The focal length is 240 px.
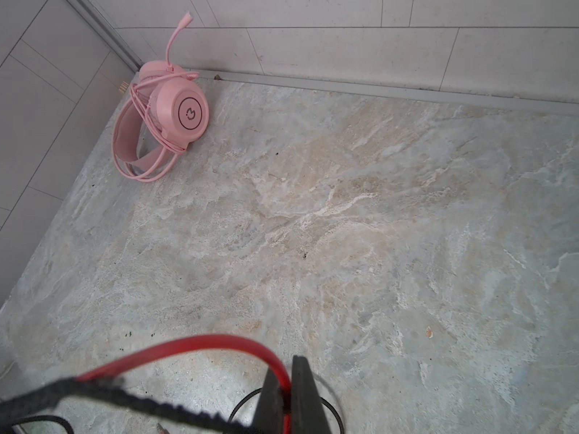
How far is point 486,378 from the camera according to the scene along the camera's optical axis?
0.827ft

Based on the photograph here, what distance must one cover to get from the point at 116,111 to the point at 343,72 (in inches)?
21.65

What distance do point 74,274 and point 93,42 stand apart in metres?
0.514

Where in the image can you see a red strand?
(217, 343)

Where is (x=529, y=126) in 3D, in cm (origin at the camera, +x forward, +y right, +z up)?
(32.7, 31.2, 10.9)

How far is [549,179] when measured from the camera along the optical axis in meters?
0.299

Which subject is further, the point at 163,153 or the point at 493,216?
the point at 163,153

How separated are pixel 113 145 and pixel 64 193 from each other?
26.7 centimetres

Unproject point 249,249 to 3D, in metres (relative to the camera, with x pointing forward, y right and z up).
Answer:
(0.384, -0.064, -0.050)

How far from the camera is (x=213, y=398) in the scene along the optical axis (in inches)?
12.79

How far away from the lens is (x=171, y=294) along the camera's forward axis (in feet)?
1.309

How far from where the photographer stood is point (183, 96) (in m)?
0.430

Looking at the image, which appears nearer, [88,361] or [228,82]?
[88,361]

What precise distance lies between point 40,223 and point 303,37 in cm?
70.9

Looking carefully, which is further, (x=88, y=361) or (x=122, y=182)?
(x=122, y=182)

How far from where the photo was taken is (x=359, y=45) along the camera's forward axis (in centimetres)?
39.7

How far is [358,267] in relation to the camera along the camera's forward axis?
328 mm

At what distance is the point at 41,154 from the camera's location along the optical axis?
568 mm
